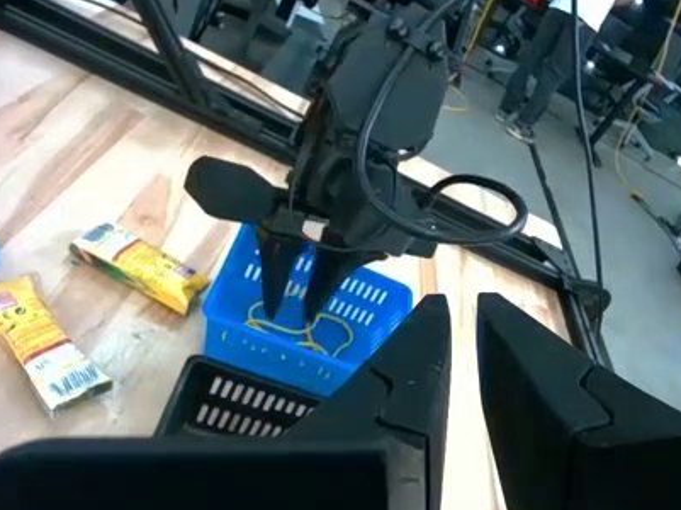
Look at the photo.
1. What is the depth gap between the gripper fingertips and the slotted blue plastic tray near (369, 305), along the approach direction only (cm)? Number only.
33.3
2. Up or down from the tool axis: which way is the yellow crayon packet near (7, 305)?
down
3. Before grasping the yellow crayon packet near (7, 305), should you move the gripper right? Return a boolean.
false
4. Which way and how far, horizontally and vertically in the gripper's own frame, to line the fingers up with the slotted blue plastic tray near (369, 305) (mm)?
57 left and 176 down
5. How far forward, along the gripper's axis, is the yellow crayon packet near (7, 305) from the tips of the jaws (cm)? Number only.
19.4
